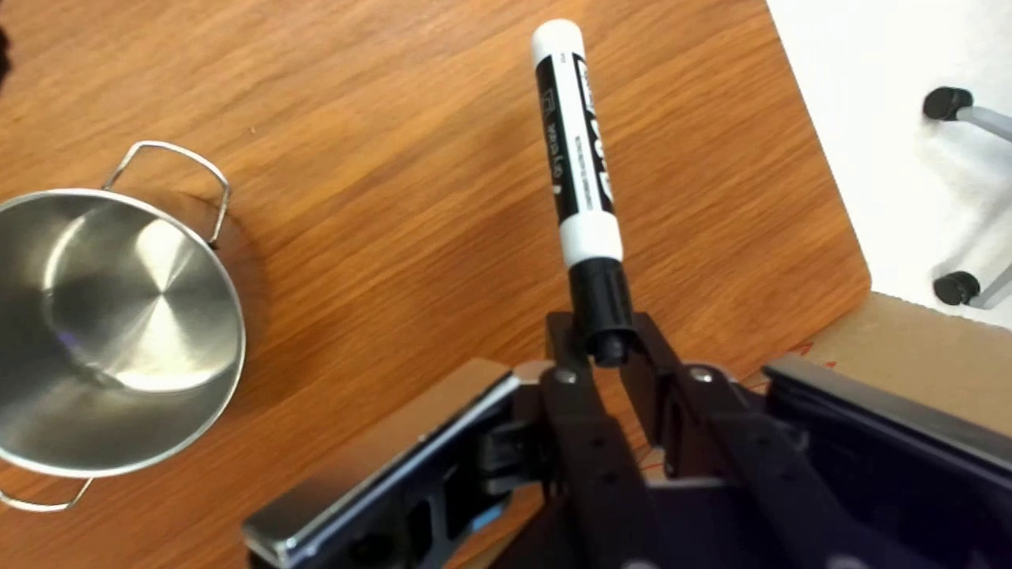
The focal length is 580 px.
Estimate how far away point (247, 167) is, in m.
0.251
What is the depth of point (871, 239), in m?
1.175
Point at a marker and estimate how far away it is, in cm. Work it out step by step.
Location: (579, 157)
Endpoints: (554, 198), (610, 188)
Size in the image = √((610 - 554)² + (198 - 188)²) = 57 px
Real size ≈ 1.7 cm
Depth = focal length · real size / size in the image = 580 · 1.7 / 57 = 17.3 cm
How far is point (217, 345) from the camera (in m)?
0.263
